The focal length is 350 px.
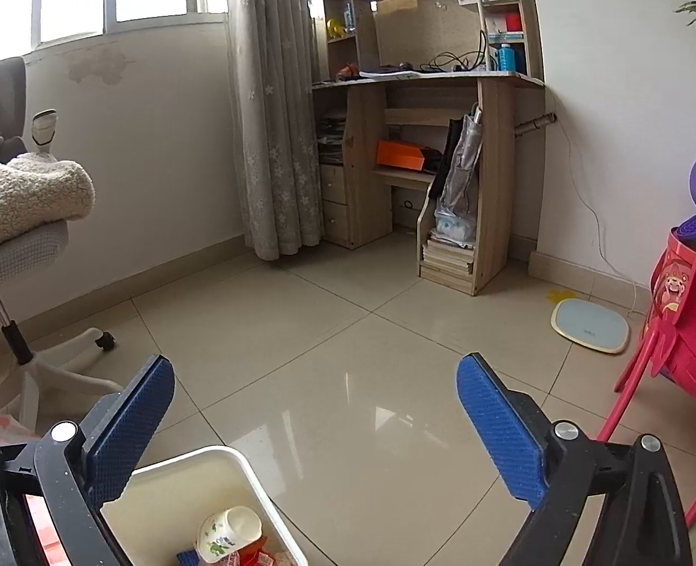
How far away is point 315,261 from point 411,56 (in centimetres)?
102.9

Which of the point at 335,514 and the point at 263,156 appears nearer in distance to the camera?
the point at 335,514

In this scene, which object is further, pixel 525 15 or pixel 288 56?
pixel 288 56

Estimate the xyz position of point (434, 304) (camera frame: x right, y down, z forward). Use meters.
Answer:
(0.283, 0.073, 1.123)

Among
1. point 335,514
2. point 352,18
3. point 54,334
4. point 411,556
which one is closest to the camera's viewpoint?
point 411,556

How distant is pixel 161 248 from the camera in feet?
4.239

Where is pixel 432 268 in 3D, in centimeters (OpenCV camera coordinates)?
(30.3, -5.0, 123.6)

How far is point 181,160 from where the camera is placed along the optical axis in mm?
1232

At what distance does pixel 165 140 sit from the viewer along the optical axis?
1.157 metres

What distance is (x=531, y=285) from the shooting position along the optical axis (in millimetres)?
1159

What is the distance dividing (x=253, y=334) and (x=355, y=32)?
139.7 cm

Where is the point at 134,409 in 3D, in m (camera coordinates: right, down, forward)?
(-0.057, 0.036, 0.078)

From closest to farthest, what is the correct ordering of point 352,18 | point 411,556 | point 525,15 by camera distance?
point 411,556
point 525,15
point 352,18

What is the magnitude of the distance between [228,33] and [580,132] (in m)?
1.309

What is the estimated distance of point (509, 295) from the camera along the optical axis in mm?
1120

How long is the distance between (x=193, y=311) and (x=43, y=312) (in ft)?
2.163

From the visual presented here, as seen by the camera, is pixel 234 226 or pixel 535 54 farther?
pixel 234 226

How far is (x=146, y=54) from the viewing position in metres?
0.966

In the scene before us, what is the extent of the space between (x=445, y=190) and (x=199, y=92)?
1.037 m

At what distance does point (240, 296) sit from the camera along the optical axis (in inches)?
48.37

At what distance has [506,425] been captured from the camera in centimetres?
8.1

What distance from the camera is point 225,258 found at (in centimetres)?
150.5

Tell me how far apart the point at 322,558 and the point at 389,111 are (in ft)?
5.118
